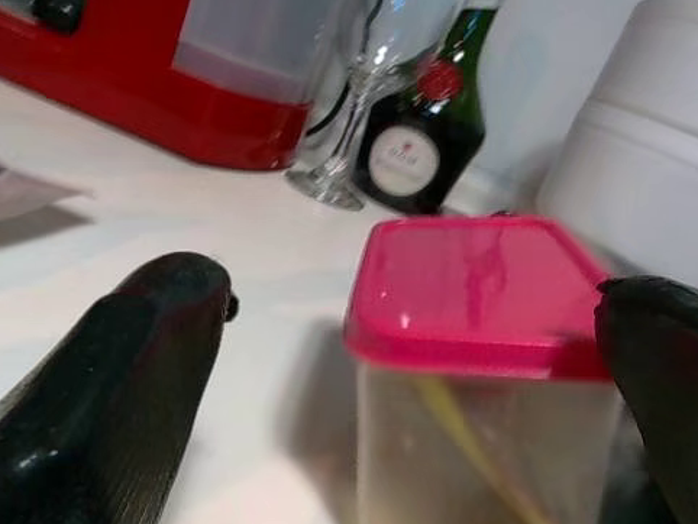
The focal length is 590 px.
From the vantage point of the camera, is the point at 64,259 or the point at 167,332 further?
the point at 64,259

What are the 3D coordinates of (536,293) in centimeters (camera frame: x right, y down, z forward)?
(4.4, 0.7, 13.6)

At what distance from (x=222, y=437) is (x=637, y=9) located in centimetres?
38.0

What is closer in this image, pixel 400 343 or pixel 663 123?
pixel 400 343

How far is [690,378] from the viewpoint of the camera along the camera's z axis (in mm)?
75

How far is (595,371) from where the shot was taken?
110 mm

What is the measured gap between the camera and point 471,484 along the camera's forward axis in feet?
0.408

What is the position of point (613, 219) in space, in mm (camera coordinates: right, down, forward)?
(161, -26, 348)

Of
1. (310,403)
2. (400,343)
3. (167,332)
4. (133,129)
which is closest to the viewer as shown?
(167,332)

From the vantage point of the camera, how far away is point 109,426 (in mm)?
63

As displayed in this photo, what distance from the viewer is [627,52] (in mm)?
365

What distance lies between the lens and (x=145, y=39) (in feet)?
1.197

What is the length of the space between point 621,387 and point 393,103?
1.286ft

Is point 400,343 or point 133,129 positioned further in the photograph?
point 133,129

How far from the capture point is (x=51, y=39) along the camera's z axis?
373 millimetres

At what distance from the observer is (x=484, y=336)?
0.374 feet

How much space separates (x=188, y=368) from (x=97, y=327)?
2.0 cm

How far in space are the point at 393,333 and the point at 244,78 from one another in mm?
303

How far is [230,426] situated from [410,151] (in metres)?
0.335

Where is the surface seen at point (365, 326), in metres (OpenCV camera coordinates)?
(0.003, 0.013, 0.121)

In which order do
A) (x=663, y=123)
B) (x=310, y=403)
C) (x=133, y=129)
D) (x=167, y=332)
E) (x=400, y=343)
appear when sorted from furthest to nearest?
(x=133, y=129), (x=663, y=123), (x=310, y=403), (x=400, y=343), (x=167, y=332)

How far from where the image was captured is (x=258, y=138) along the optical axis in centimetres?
41.0

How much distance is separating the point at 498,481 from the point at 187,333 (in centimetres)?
7.5
